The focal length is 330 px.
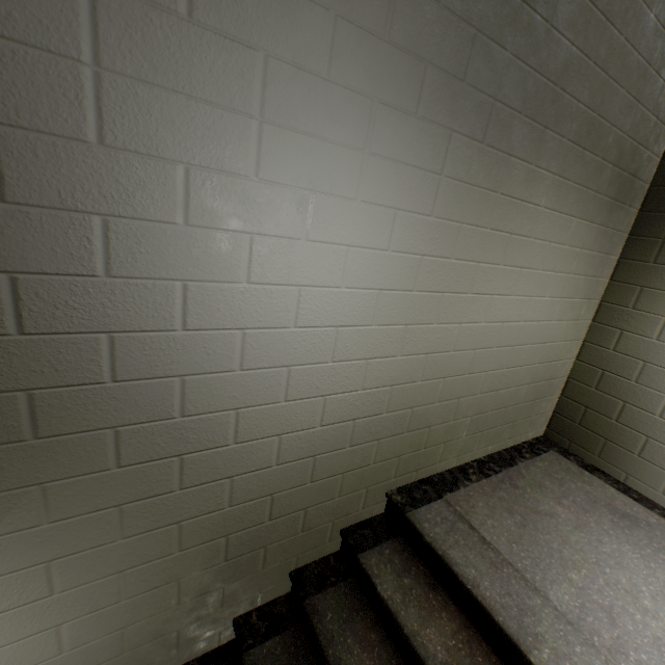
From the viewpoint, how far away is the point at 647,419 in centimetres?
238

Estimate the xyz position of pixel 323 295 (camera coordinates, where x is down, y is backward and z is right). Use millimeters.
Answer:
(-146, -1318, -35)

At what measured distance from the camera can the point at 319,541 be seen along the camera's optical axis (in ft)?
6.19

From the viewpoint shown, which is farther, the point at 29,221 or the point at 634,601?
the point at 634,601

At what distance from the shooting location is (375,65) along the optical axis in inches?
43.4

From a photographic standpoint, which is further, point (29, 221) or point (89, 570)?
point (89, 570)

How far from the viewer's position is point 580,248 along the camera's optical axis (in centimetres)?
218

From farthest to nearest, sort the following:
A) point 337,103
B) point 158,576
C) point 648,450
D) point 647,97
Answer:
point 648,450 → point 647,97 → point 158,576 → point 337,103

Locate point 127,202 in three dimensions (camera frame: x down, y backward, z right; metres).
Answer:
(-0.35, -0.90, -0.56)

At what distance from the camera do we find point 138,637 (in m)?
1.47

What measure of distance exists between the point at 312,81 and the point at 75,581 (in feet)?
6.27

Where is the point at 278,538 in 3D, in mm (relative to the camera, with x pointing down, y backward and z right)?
(1056, -1702, -274)

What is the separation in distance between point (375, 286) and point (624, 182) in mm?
2018

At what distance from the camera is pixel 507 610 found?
1488 millimetres

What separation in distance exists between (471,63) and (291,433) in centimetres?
167

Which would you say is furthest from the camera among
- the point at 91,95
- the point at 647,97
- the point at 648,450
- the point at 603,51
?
the point at 648,450

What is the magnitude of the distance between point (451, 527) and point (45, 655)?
6.13 feet

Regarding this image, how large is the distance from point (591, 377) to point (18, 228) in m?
3.45

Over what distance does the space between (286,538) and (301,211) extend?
161 cm

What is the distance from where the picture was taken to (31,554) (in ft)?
3.63

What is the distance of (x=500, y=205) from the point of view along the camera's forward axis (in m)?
1.65

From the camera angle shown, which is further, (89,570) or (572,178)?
(572,178)

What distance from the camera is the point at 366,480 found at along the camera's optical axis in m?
1.90
